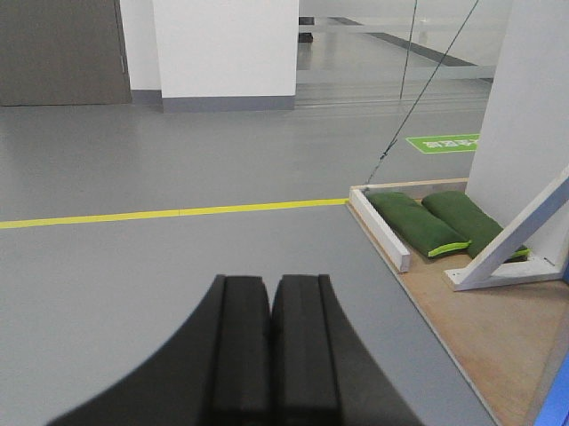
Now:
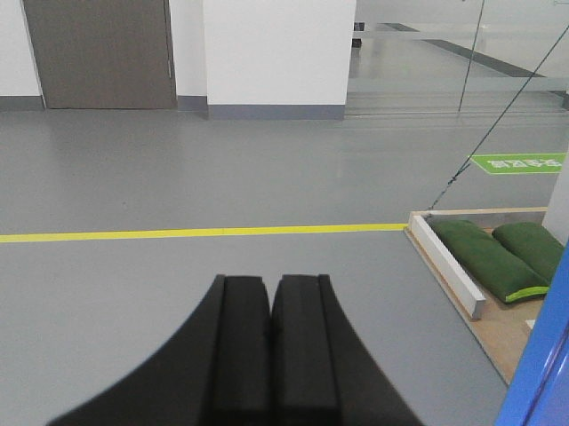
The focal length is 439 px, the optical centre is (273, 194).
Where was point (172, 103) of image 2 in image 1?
[127, 97]
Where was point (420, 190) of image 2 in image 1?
[362, 169]
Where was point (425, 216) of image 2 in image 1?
[363, 190]
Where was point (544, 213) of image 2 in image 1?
[466, 183]
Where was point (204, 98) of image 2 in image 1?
[159, 91]
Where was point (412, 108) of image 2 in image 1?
[357, 98]
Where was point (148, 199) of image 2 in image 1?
[105, 186]
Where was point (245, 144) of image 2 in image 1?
[200, 134]
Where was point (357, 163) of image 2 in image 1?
[306, 148]
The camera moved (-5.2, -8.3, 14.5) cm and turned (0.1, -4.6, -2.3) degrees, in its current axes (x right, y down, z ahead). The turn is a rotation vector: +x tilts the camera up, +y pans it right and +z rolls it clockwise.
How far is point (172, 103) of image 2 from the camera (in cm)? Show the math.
In image 1: (127, 97)
Lens distortion: small
Corrected for the turn = (127, 97) rotated by (-0.1, 4.6, 2.3) degrees = (169, 95)
Disparity in y = 95 - 103 = -8 px, too small to triangulate
Estimated depth: about 316.2 cm
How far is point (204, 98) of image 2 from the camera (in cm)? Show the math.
In image 1: (159, 91)
Lens distortion: small
Corrected for the turn = (159, 91) rotated by (-0.1, 4.6, 2.3) degrees = (200, 90)
Disparity in y = 90 - 98 = -8 px, too small to triangulate
Estimated depth: about 314.8 cm
